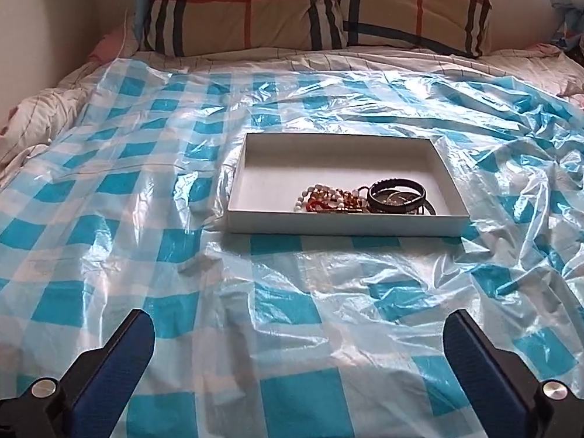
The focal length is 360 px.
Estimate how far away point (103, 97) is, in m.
0.740
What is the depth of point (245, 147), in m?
0.534
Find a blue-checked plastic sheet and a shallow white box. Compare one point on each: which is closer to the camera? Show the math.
Blue-checked plastic sheet: pixel (297, 361), depth ~ 25.1 cm
Shallow white box: pixel (277, 165), depth ~ 53.4 cm
Comparison: 25.1 < 53.4
Answer: blue-checked plastic sheet
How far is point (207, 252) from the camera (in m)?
0.372
